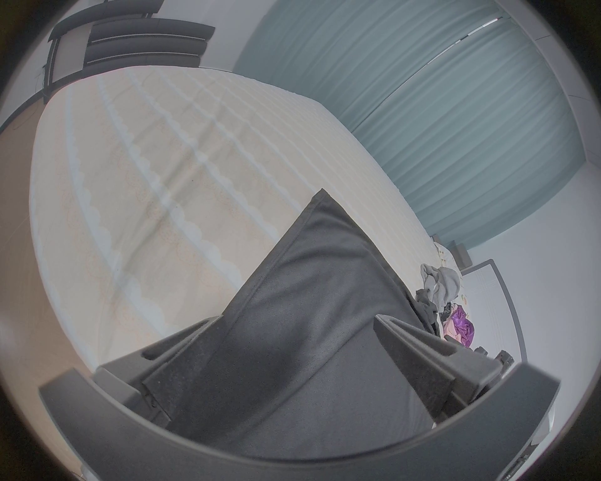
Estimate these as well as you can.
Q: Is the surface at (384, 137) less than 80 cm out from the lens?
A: no
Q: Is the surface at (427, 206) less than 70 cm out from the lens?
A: no
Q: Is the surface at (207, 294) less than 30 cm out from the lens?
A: yes
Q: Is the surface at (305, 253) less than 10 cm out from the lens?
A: no
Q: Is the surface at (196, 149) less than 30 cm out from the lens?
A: yes
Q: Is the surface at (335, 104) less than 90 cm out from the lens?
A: no
